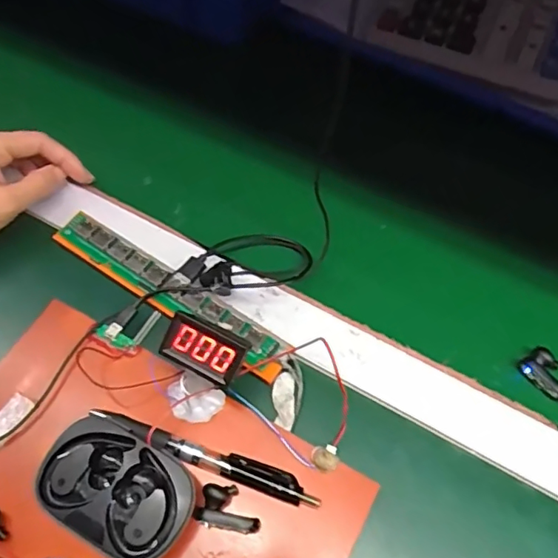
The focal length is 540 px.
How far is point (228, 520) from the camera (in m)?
0.303
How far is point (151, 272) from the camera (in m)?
0.376
